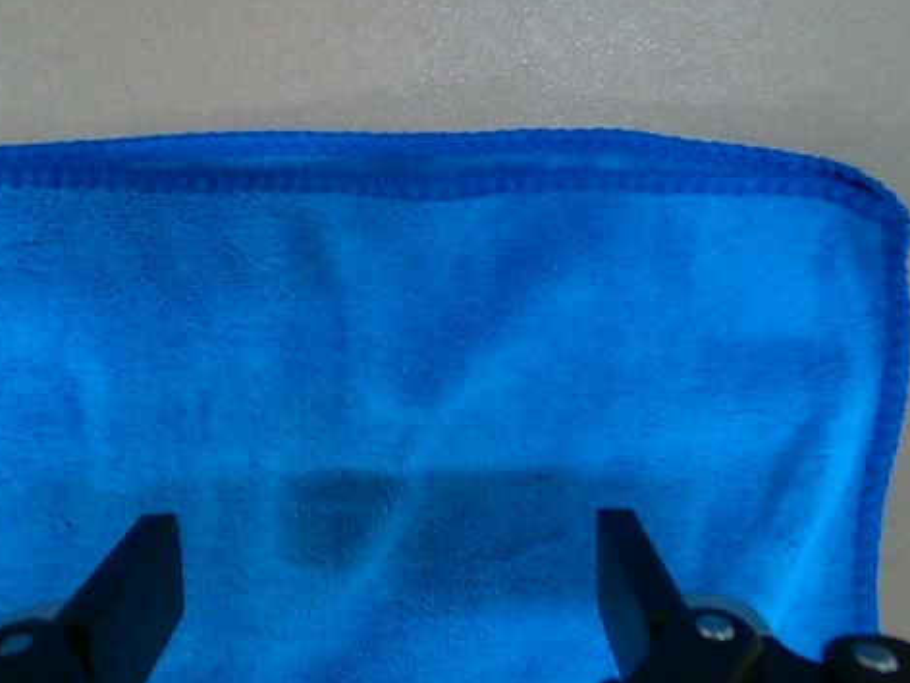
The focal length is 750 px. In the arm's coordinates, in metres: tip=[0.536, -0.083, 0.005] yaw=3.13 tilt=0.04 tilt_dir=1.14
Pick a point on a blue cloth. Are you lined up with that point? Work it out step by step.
Blue cloth: at (384, 359)
Going straight down, the gripper lands at: (389, 529)
Error right in the picture ~ 0.001 m
Error up in the picture ~ 0.039 m
Picture right, in the arm's axes = (cos(yaw), sin(yaw)) = (cos(3.13), sin(3.13)) = (-1.000, 0.012)
Picture up, in the arm's axes = (-sin(yaw), cos(yaw)) = (-0.012, -1.000)
Move = error right * picture right + error up * picture up = 0.001 * (-1.000, 0.012) + 0.039 * (-0.012, -1.000) = (-0.001, -0.039) m
Goal = tip + move = (0.536, -0.083) + (-0.001, -0.039) = (0.535, -0.122) m
Length of the move = sqrt((-0.001)**2 + (-0.039)**2) = 0.039 m
Lined up (within 0.02 m)? 0.039 >= 0.02, so no
